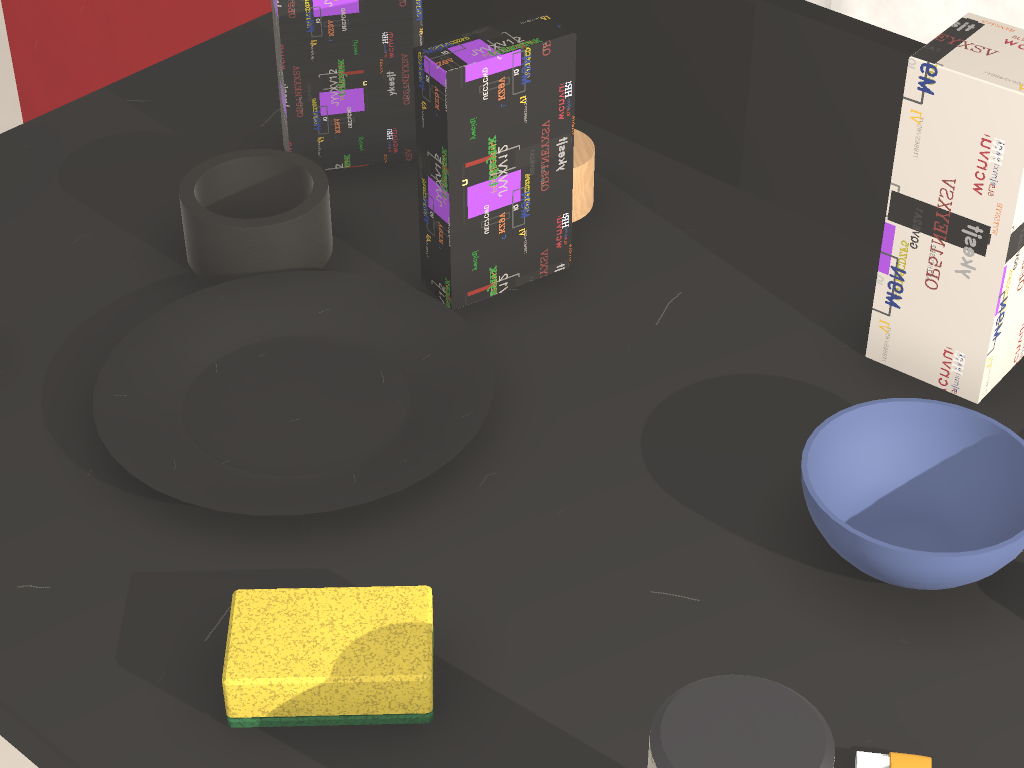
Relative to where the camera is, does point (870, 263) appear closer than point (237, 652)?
No

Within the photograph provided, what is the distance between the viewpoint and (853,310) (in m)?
1.165

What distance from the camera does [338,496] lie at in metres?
1.002

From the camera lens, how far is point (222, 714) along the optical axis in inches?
35.38

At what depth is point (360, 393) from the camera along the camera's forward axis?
3.581ft

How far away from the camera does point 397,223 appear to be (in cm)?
124.5

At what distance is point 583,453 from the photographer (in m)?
1.054

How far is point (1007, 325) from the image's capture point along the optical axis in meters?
1.076

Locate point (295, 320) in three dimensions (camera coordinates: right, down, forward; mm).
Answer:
(-133, -39, 1143)

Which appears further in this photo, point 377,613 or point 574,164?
point 574,164

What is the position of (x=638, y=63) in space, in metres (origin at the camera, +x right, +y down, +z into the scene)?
(0.092, -0.234, 1.355)

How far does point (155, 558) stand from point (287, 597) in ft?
0.346

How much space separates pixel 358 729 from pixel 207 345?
319 mm

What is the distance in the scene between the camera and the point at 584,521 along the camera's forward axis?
3.310 feet

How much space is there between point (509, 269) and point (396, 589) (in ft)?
1.021

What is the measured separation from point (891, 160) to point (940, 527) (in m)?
0.330
